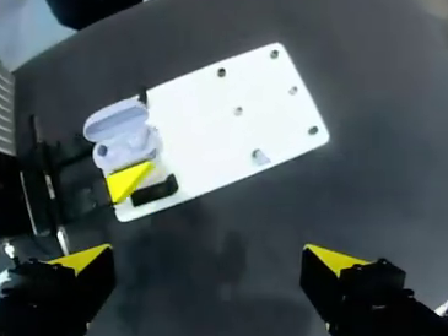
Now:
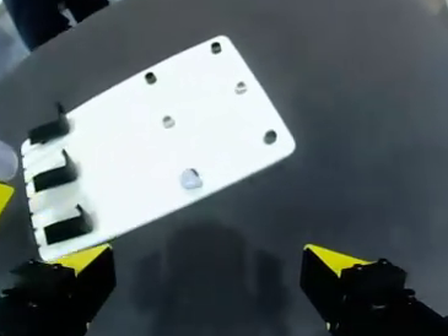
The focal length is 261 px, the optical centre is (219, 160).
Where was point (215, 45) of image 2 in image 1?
[274, 52]
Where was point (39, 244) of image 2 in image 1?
[121, 208]
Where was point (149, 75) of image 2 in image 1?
[220, 70]
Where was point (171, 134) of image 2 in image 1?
[240, 121]
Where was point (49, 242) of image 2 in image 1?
[134, 205]
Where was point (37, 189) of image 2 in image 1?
hidden
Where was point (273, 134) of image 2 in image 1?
[315, 128]
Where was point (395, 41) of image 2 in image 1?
[407, 62]
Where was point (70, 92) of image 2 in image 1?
[140, 74]
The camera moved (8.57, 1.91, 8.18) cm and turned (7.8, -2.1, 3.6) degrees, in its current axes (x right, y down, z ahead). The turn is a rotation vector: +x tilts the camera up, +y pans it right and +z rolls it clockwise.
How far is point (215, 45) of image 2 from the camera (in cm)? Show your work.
Same point in image 1: (274, 52)
Lens distortion: too large to triangulate
Depth by eye ≈ 27.3 cm
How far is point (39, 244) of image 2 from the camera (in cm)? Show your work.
Same point in image 1: (121, 208)
Lens distortion: too large to triangulate
Depth by eye ≈ 23.6 cm
